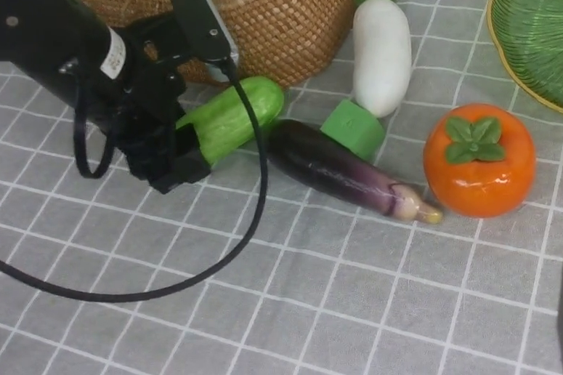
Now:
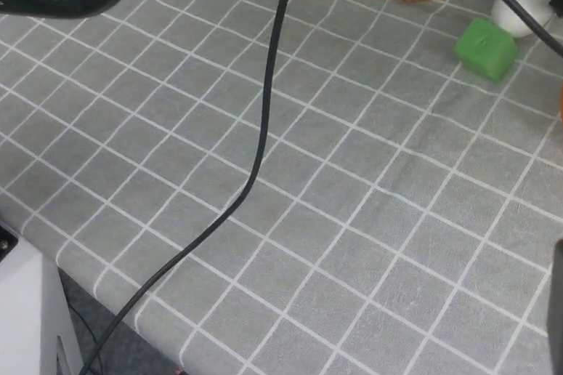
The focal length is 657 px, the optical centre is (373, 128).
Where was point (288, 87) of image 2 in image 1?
[158, 210]
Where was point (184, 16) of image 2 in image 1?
[38, 155]
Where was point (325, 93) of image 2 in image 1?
[198, 207]
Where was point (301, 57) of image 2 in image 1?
hidden
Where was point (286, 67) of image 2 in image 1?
hidden
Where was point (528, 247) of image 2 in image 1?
[424, 323]
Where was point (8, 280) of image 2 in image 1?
out of view
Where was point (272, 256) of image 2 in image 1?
out of view
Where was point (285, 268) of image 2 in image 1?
out of view
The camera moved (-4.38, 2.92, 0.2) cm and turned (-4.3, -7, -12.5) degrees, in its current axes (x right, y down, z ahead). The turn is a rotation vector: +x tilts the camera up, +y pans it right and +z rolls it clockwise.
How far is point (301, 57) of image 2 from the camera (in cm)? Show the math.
Same point in image 1: hidden, so can't triangulate
Depth: about 60.4 cm
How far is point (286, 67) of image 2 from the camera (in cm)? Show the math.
Same point in image 1: hidden, so can't triangulate
Depth: about 60.0 cm
